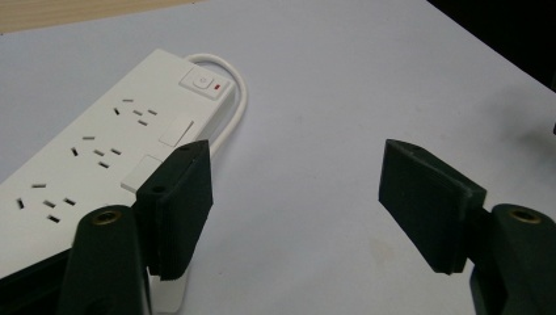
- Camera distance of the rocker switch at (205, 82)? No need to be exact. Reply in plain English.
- 10 inches from the camera.
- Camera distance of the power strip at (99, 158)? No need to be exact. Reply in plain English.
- 8 inches from the camera.
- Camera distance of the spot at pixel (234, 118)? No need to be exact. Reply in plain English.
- 10 inches from the camera.
